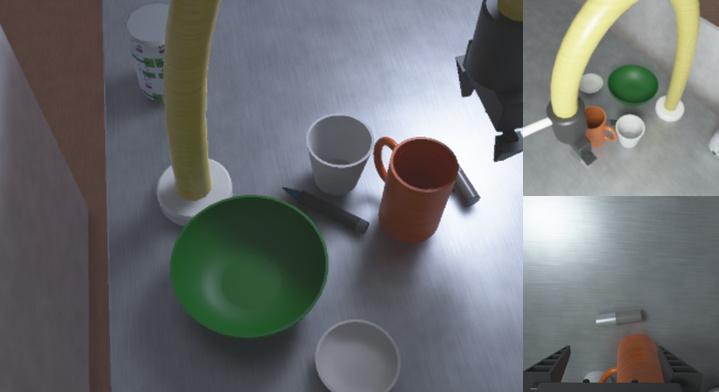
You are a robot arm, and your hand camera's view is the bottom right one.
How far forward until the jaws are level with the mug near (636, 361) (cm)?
3.4

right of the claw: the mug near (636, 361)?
Yes

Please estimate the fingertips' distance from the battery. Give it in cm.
8.1

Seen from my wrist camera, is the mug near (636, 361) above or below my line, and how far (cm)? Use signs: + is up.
-4.5

